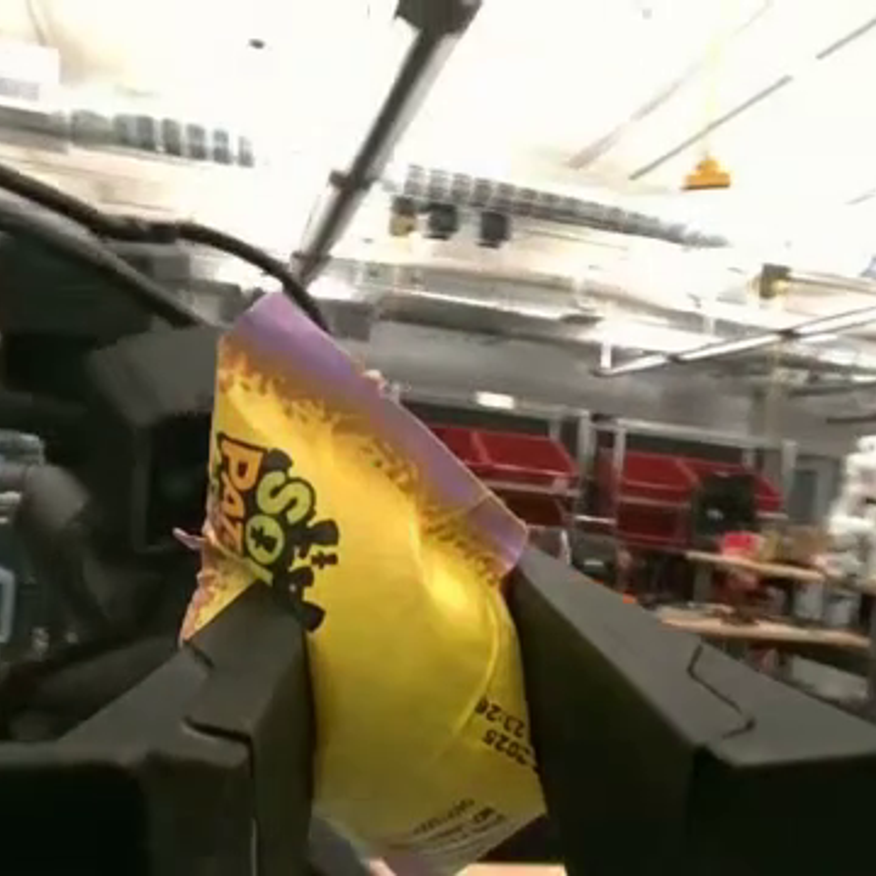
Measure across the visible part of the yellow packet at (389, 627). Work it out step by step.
Physical size ≈ 6.2 cm
Edge pixels: (217, 398), (532, 816)
Apparent size = sqrt((532 - 217)^2 + (816 - 398)^2) = 523 px
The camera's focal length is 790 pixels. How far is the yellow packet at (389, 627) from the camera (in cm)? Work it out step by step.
Distance = focal length * physical size / apparent size = 790 * 6.2 / 523 = 9.4 cm
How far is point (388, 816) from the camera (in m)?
0.093
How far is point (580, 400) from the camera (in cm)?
486.6
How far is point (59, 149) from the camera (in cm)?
427.5
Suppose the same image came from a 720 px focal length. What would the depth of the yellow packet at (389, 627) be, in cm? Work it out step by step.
Distance = focal length * physical size / apparent size = 720 * 6.2 / 523 = 8.5 cm
